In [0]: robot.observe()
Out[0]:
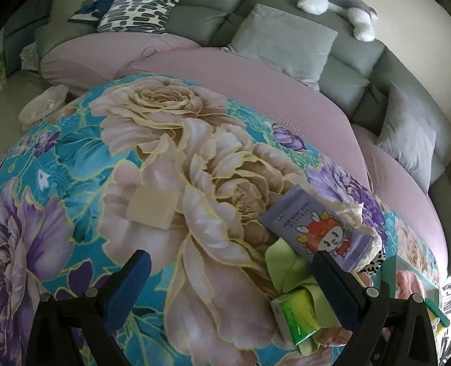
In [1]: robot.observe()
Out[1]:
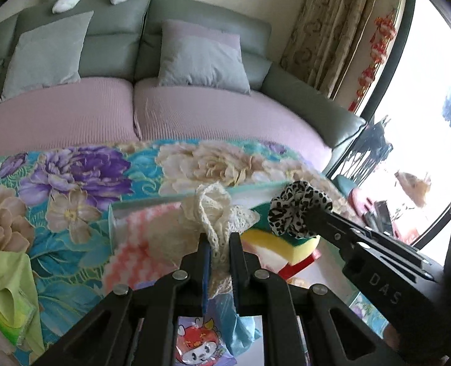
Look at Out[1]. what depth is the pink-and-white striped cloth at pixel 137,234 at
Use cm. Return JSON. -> {"estimate_cm": 16.9}
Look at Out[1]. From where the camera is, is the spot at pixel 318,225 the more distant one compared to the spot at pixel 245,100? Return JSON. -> {"estimate": false}
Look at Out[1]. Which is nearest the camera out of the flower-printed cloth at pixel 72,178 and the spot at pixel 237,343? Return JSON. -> {"estimate": "spot at pixel 237,343"}
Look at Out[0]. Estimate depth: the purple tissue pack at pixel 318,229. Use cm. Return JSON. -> {"estimate_cm": 16.1}
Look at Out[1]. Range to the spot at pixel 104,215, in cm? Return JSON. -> {"estimate_cm": 20.5}
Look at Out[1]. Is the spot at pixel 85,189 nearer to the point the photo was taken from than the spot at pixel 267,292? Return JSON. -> {"estimate": false}
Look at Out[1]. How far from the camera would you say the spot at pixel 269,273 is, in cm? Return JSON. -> {"estimate_cm": 7.8}
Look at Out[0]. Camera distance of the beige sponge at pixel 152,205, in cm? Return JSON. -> {"estimate_cm": 16.6}
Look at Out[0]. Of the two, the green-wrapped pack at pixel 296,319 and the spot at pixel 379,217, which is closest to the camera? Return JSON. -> {"estimate": "green-wrapped pack at pixel 296,319"}
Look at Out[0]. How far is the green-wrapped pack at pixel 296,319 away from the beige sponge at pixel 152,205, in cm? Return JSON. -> {"estimate_cm": 16.1}
